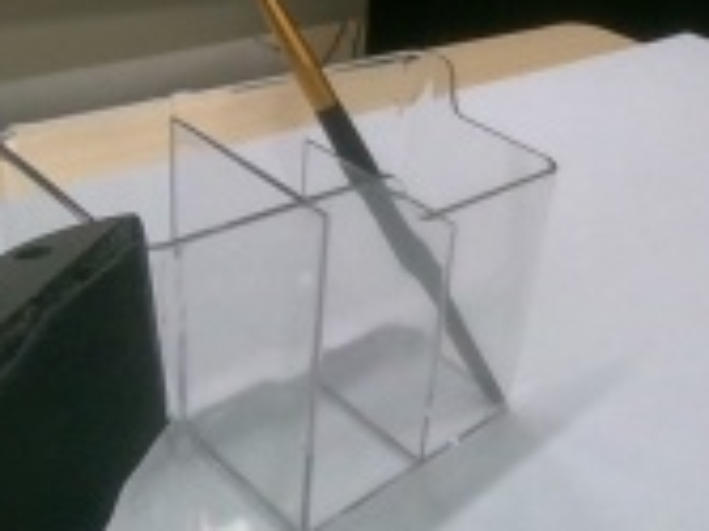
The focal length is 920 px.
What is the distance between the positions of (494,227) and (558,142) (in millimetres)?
253

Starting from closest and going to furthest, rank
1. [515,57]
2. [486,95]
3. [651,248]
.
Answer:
1. [651,248]
2. [486,95]
3. [515,57]

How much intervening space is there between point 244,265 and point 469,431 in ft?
0.403

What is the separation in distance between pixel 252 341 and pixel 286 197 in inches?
1.25

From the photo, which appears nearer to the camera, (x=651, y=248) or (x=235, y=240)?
(x=235, y=240)

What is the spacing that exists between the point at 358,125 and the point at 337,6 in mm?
1808

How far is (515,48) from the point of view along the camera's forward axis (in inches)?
26.28

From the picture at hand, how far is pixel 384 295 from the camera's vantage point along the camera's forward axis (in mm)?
219

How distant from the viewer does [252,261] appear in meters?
0.186

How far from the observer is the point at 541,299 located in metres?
0.349

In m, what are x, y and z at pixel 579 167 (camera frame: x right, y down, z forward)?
(0.113, -0.049, 0.449)

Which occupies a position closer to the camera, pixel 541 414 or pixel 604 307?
pixel 541 414

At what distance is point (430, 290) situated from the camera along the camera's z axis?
0.233m

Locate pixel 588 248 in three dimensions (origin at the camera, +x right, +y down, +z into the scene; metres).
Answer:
(0.099, -0.007, 0.382)

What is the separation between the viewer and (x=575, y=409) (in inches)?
11.57

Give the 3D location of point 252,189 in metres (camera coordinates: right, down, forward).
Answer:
(-0.022, -0.018, 0.213)

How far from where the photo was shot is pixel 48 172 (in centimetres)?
21.6

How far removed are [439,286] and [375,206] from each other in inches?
1.55

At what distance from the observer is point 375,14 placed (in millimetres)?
1496

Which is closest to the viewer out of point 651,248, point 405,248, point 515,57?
point 405,248

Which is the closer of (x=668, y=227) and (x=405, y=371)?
(x=405, y=371)

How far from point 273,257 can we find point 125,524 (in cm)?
6.7

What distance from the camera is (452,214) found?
223 millimetres
